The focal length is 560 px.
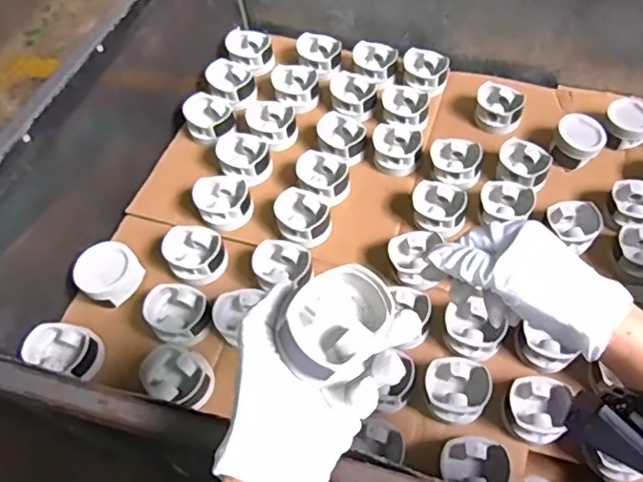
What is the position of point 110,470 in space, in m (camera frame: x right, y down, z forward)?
(-0.340, 0.374, 0.983)

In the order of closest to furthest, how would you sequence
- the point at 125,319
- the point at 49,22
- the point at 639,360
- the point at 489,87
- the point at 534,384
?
the point at 639,360 → the point at 534,384 → the point at 125,319 → the point at 489,87 → the point at 49,22

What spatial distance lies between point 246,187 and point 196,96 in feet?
0.659

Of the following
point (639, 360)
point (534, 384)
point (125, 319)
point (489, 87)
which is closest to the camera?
point (639, 360)

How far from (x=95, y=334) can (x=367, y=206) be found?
403 mm

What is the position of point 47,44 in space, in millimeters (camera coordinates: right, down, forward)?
(-831, -605, 1827)

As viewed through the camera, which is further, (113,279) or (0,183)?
(113,279)

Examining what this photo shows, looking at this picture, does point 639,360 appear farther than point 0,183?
No

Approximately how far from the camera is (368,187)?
85.9cm

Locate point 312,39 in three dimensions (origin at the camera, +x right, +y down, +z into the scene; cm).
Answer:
(-1.3, -35.1, 97.9)

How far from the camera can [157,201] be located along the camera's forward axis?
2.872 ft

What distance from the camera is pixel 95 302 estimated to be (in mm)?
796

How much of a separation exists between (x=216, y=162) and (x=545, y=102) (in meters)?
0.544

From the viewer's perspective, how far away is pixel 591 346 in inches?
13.64

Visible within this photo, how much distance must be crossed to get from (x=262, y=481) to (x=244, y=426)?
0.114 ft

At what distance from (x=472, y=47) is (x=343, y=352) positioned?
736 millimetres

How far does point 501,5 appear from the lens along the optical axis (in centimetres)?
85.5

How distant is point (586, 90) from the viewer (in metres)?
0.916

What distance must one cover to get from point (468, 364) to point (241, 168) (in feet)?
1.426

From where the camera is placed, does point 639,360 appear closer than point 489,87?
Yes

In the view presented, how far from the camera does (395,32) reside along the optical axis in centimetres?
98.3

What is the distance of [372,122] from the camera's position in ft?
2.959

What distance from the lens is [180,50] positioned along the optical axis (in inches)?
70.11
